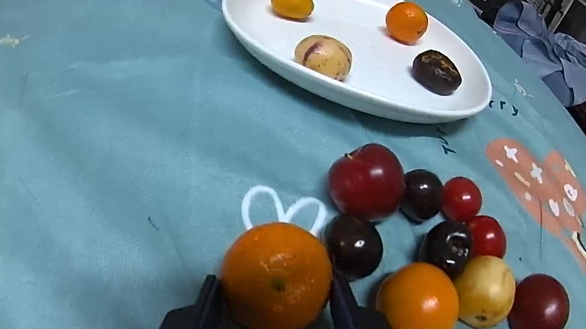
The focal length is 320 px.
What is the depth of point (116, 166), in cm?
15.8
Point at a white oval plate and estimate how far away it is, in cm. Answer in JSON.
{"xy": [350, 11], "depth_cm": 30.9}
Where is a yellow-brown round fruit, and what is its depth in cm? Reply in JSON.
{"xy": [325, 55], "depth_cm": 19.9}
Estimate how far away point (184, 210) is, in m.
0.152
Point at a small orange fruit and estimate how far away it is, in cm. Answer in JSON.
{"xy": [275, 279], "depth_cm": 10.8}
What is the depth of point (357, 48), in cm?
26.3
